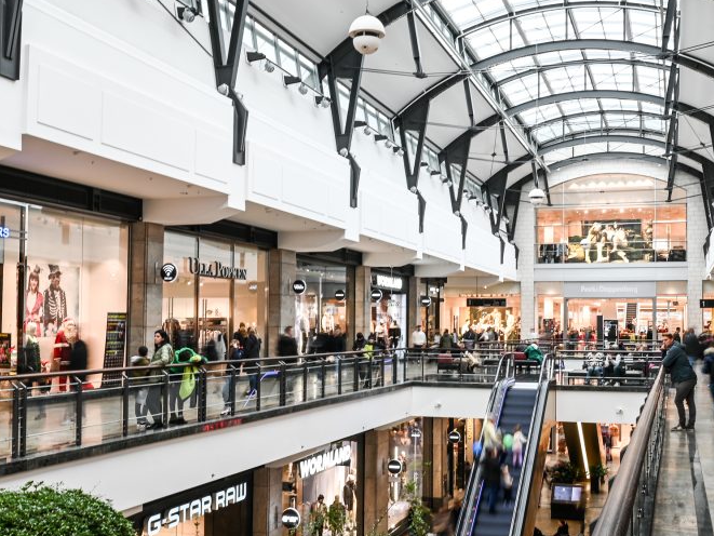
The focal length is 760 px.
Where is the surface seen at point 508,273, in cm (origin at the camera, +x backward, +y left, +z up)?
(-3990, -810, -33)

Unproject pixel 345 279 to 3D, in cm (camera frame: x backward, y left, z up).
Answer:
(-2531, 37, -39)

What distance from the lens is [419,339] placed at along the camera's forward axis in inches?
951

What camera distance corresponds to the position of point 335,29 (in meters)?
20.2

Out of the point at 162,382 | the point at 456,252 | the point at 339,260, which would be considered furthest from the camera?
the point at 456,252

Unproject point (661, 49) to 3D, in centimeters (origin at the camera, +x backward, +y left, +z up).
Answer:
(-2243, -917, 656)

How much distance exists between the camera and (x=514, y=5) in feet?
75.8

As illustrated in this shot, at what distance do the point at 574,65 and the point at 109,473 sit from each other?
77.6 ft

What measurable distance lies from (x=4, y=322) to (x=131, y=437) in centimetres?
446

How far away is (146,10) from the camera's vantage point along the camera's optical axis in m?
14.3

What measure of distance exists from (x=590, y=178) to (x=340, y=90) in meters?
23.7

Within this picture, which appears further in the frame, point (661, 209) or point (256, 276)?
point (661, 209)

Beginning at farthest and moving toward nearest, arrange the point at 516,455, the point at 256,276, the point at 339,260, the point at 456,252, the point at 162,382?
the point at 456,252 → the point at 339,260 → the point at 256,276 → the point at 516,455 → the point at 162,382

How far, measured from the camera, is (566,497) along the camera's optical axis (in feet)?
81.8

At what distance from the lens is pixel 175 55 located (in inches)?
585

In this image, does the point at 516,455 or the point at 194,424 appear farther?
the point at 516,455

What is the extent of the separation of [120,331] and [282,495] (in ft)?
14.9

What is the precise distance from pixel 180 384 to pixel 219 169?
5.17 m

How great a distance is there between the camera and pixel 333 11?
760 inches

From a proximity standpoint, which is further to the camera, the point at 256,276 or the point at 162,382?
the point at 256,276

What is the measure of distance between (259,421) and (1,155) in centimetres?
555

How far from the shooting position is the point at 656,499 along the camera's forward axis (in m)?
5.82

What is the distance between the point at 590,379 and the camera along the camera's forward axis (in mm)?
19838
